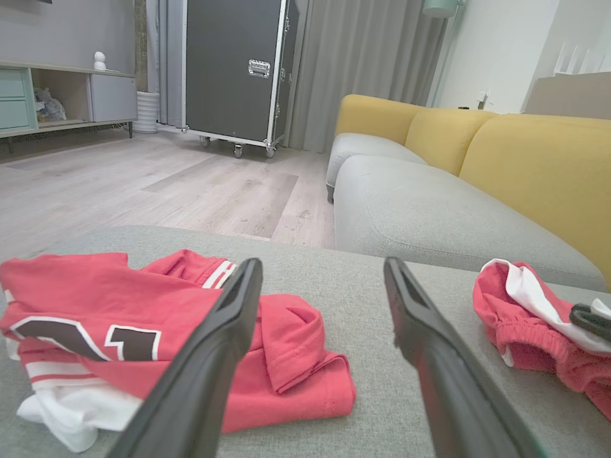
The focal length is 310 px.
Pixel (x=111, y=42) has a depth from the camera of 268.5 cm.
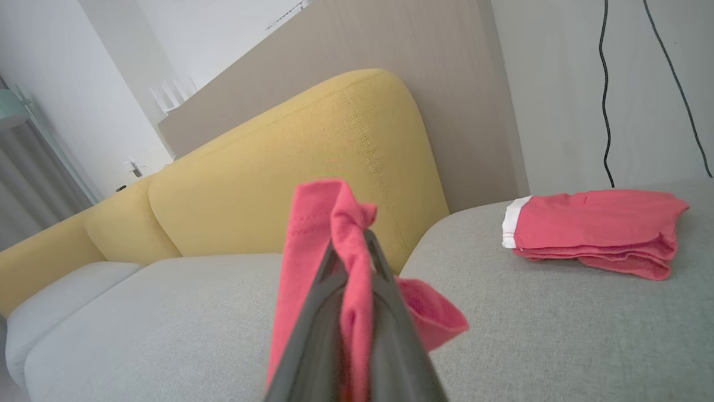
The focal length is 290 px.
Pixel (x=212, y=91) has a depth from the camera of 113.5 cm.
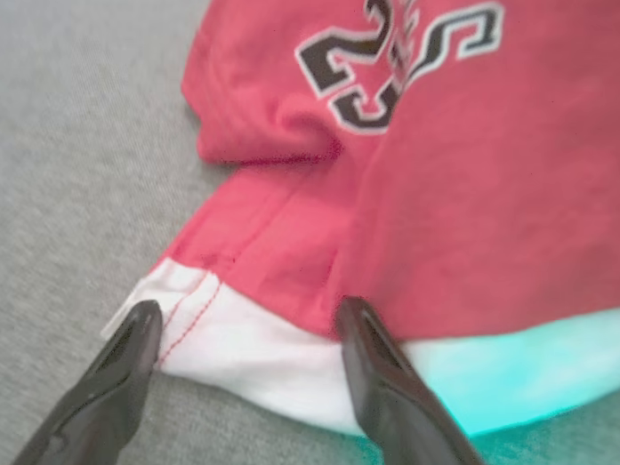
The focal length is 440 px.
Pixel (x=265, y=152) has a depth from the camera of 12.7 cm.
